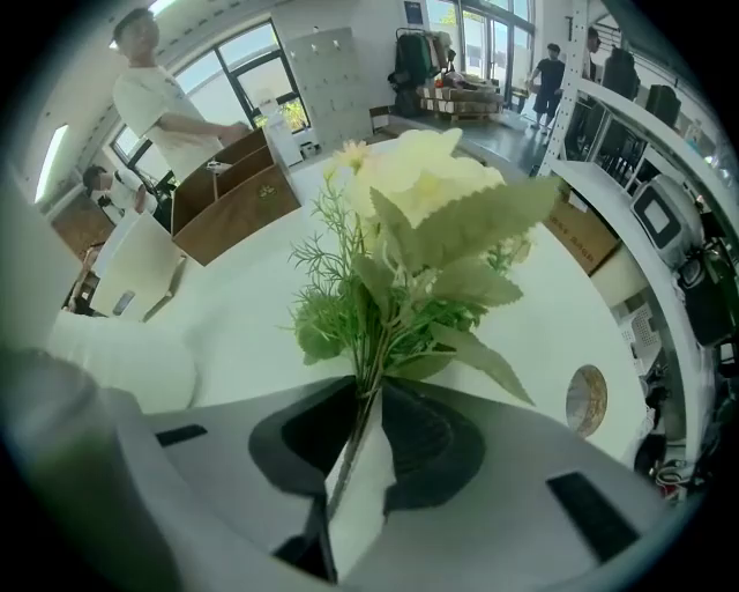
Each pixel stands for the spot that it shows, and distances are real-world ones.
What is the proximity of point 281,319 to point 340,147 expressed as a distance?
3.20m

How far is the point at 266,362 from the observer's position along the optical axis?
5.12 inches

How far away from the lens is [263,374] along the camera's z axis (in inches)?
4.95

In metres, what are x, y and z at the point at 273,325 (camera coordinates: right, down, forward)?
(-0.087, 0.029, 0.146)

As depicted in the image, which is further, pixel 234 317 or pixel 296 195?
pixel 296 195

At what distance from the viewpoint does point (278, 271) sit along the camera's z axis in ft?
0.58

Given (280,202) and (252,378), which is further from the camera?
(280,202)

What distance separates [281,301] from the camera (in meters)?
0.16

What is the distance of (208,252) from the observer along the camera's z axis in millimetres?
211

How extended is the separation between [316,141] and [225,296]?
3.34 m

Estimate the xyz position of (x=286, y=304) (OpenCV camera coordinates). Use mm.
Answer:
(-76, 10, 153)

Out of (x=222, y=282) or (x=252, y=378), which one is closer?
(x=252, y=378)

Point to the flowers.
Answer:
(427, 220)

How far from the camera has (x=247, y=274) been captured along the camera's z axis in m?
0.19

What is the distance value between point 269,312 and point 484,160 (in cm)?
196.2

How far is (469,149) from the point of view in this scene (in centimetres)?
125.8

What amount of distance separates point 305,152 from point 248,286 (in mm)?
3124

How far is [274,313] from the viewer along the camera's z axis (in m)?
0.15
